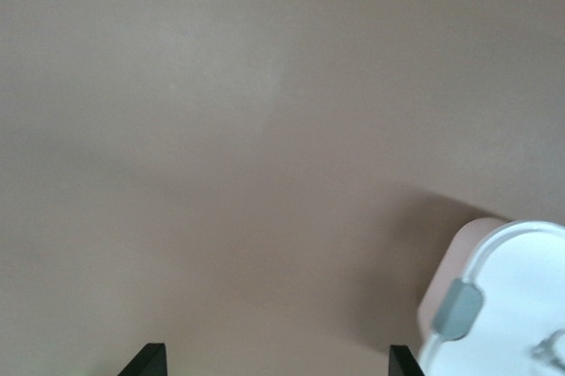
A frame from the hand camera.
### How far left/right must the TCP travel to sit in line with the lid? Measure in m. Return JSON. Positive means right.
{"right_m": 0.245}

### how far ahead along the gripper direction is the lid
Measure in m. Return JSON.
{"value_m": 0.233}

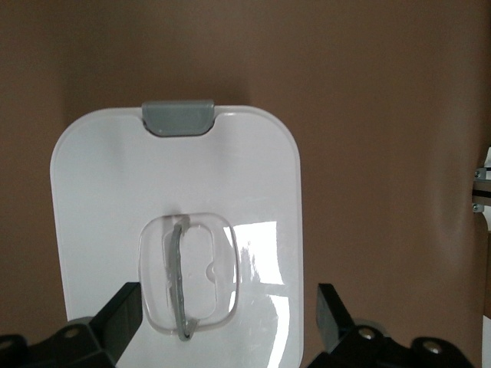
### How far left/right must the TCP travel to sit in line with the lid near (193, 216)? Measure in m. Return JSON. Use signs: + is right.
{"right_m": -0.043}

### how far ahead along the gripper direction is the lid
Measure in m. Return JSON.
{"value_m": 0.129}

